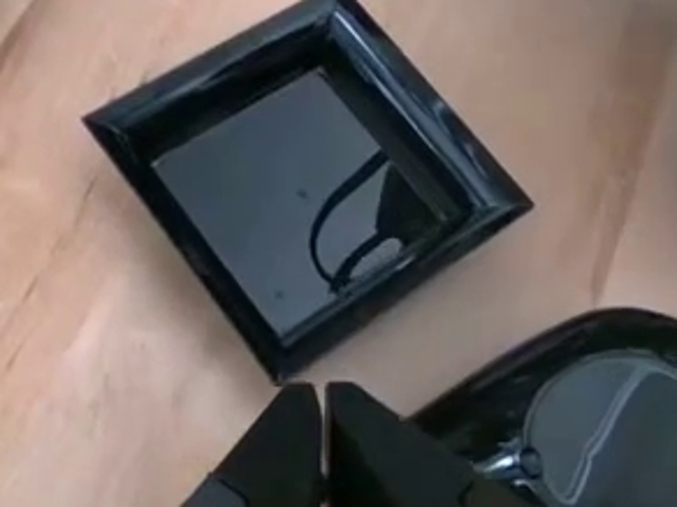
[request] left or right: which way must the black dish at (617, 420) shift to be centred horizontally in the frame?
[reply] left
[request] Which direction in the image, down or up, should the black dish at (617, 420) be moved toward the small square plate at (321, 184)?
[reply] up
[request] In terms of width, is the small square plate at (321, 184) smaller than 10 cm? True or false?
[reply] true
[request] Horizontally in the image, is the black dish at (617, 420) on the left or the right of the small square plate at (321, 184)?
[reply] right
